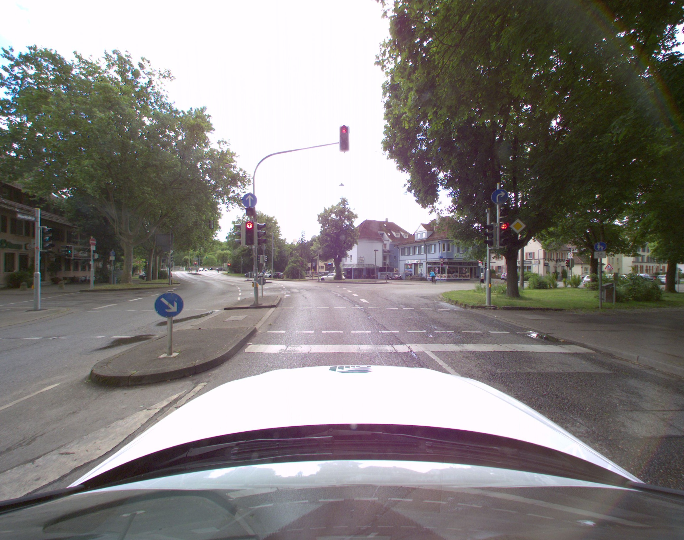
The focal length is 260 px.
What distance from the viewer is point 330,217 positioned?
35.3 meters

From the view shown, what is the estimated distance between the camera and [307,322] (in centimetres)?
751

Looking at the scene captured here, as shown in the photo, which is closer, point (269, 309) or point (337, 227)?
point (269, 309)

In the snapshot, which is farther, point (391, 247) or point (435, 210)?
point (391, 247)

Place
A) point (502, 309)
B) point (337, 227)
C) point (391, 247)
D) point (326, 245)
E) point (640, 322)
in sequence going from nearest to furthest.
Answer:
point (640, 322), point (502, 309), point (337, 227), point (326, 245), point (391, 247)

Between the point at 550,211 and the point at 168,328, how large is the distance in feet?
52.7

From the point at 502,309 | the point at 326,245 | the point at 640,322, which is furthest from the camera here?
the point at 326,245

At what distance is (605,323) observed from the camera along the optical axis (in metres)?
7.80

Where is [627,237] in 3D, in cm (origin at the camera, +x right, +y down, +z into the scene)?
(2904, -316, 2644)

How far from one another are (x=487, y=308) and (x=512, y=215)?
19.9 feet

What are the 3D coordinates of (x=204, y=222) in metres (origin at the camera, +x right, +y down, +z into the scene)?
(-18.07, -5.77, 32.62)

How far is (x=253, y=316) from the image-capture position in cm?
828

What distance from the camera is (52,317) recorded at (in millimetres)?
8845

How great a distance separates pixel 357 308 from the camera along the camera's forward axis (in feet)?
32.8

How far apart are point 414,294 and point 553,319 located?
29.5ft

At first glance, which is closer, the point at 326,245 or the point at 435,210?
the point at 435,210

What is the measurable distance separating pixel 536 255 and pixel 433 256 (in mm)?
22652

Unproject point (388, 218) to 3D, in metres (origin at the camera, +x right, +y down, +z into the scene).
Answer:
(10.96, -12.79, 66.83)

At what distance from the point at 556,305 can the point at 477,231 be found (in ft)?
16.6

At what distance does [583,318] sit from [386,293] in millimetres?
10423

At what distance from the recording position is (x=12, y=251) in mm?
21463

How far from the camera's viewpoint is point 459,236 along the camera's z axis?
14.5m

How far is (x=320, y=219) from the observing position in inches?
1536
